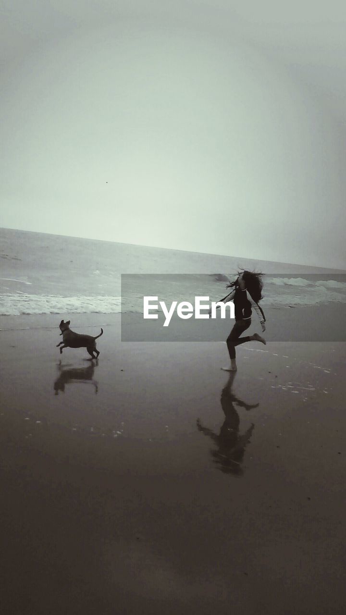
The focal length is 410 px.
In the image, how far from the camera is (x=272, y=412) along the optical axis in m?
4.24

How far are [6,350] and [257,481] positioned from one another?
4.55 metres

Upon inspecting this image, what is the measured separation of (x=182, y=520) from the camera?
2.36m

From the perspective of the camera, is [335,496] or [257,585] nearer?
[257,585]

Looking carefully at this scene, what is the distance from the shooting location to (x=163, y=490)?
265 cm

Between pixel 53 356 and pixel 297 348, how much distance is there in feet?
15.1

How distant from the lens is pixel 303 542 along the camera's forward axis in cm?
223

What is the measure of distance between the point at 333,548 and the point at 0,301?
32.5ft

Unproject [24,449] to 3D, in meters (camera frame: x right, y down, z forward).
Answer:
(-1.14, 1.09, 3.11)

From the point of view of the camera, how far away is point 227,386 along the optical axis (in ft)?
16.8

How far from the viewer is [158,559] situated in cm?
205

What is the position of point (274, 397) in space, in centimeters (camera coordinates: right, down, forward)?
(119, 106, 477)

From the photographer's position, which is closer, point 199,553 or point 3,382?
point 199,553

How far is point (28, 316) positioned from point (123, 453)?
6.97 metres

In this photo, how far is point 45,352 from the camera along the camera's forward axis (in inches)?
247

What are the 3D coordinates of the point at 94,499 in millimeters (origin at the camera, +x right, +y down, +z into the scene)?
(-483, 1190, 2512)

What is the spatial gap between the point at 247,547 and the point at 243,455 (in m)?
1.05

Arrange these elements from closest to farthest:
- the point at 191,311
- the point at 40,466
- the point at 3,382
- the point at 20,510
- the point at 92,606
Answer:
the point at 92,606 → the point at 20,510 → the point at 40,466 → the point at 3,382 → the point at 191,311

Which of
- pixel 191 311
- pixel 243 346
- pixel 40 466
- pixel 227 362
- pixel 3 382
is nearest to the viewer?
pixel 40 466

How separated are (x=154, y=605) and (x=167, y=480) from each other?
0.98 metres

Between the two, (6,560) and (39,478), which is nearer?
(6,560)

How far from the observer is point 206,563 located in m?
2.04

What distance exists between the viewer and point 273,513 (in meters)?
2.47
